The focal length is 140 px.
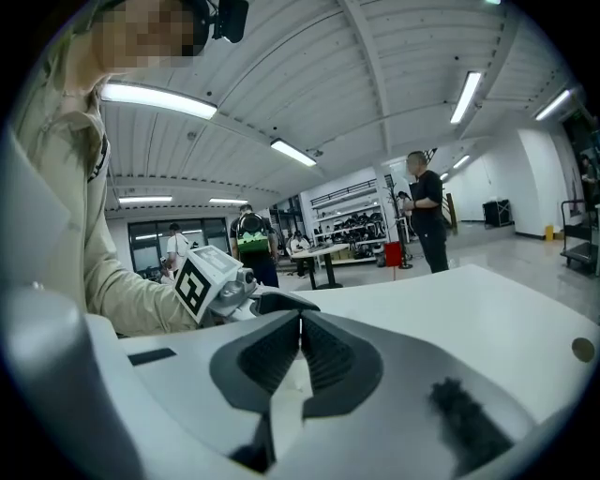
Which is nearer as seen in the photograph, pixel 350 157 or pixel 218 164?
pixel 218 164

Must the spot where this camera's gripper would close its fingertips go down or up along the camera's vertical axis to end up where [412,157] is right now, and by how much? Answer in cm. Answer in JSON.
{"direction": "up", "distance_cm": 87.5}

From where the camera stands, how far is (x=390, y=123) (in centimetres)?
204.1

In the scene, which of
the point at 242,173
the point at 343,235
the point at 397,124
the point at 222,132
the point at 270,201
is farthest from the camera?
the point at 270,201

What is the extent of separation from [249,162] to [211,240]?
3.312 m

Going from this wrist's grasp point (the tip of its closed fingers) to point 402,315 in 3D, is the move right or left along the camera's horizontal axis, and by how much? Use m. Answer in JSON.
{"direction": "right", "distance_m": 0.284}

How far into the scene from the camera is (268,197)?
468.7cm

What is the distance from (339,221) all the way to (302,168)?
1.792m

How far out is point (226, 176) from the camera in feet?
10.092

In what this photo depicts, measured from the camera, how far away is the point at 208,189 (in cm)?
309.5

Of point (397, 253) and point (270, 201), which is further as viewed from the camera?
point (270, 201)

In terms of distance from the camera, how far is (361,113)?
1.856m

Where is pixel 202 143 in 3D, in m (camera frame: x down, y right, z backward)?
(-1.597, -1.657, -1.811)

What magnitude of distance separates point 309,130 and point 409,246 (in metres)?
3.620

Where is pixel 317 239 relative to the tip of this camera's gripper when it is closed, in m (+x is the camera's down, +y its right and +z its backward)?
(-0.043, 0.485, -4.020)

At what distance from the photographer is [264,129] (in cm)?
197.0

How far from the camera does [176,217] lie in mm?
3734

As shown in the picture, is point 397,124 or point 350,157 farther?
point 350,157

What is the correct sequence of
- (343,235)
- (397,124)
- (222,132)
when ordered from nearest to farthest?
(222,132)
(397,124)
(343,235)

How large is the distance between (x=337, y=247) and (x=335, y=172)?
2803 millimetres

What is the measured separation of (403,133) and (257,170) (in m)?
3.566

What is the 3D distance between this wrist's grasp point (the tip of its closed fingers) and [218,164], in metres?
3.386

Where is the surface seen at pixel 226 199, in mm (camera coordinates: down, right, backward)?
(-1164, -2171, -3754)

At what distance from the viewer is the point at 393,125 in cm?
209.0

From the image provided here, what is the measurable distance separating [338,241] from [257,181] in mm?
2855

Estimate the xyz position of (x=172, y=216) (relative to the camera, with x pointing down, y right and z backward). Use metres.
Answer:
(-0.746, -4.160, -3.594)

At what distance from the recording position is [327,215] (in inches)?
158.45
